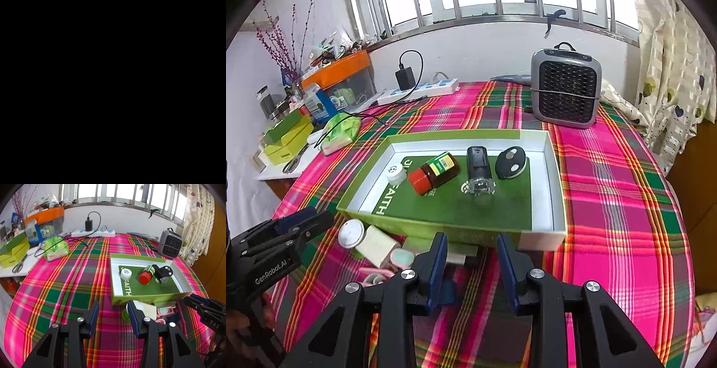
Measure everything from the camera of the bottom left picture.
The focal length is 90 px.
What's the camera's distance to the red lid at (147,275)?
a) 120 mm
b) 579 mm
c) 203 mm
d) 343 mm
-> c
Judging by the image, how wide do you think the white cap at (125,274) is?
a) 42 mm
b) 27 mm
-> b
I want to know how far the green box tray at (115,283) is from the camera.
a) 213 mm
b) 119 mm
c) 380 mm
d) 67 mm
-> a
The white cap at (125,274) is how far from the red lid at (147,275)?
a) 34 mm
b) 22 mm
c) 53 mm
d) 14 mm
-> c
What depth does the camera see the black oval fob at (167,270) at?
a) 488 mm
b) 125 mm
c) 63 mm
d) 247 mm
-> d
Next, the distance between the green box tray at (115,283) and the green tissue pack at (56,249).
a) 466 mm
b) 235 mm
-> b
